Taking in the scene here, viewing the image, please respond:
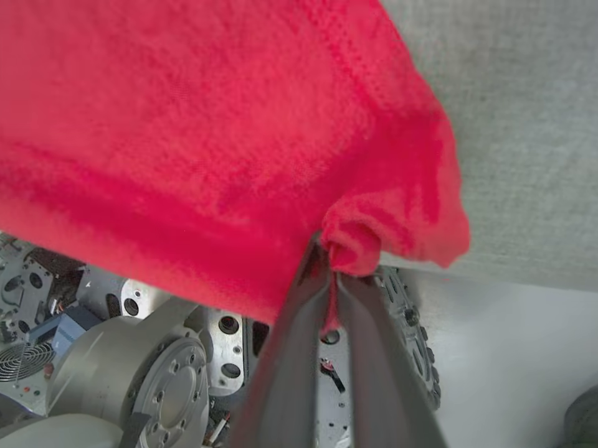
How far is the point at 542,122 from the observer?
0.08m

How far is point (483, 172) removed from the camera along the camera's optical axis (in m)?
0.09

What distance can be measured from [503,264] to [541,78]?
6.0 centimetres

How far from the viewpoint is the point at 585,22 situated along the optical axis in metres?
0.07

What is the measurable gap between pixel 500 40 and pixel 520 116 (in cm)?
2.1

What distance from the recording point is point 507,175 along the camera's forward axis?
0.09m

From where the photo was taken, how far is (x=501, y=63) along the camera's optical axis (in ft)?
0.24

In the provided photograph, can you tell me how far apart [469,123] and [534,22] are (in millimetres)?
28

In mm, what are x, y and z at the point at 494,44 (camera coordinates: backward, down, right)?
(-73, -47, 51)

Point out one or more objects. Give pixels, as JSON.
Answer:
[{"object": "garment", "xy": [179, 124]}]

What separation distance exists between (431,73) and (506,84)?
0.83 inches

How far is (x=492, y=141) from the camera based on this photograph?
3.30 inches

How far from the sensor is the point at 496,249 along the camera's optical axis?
9.8cm

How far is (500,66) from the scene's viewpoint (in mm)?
75

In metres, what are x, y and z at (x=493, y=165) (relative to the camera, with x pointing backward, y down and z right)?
(-0.087, -0.018, 0.059)
